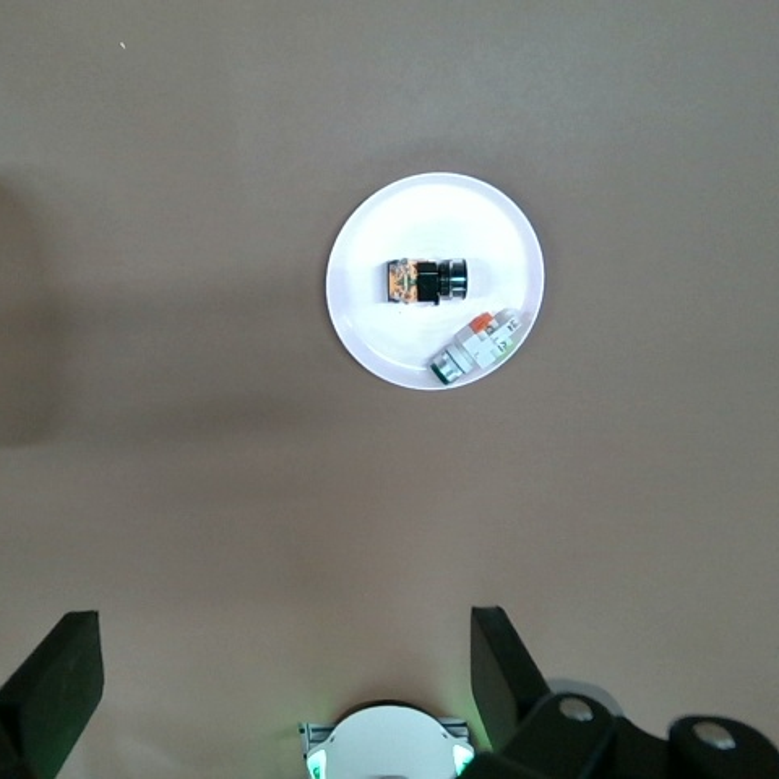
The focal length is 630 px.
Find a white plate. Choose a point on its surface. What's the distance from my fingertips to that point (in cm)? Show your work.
Where the fingertips would meet: at (285, 620), depth ≈ 16.4 cm
White plate: at (429, 215), depth ≈ 52.7 cm
Forward = object depth − fingertip depth = 52.7 − 16.4 = 36.3 cm
Right of the fingertips ≈ 9.7 cm
Down from the fingertips ≈ -20.9 cm
Distance = √(forward² + right² + down²) = √(36.3² + 9.7² + (-20.9)²) = 43.0 cm
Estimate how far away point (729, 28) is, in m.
0.480
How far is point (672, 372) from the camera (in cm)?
56.5
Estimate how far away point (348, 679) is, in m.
0.686
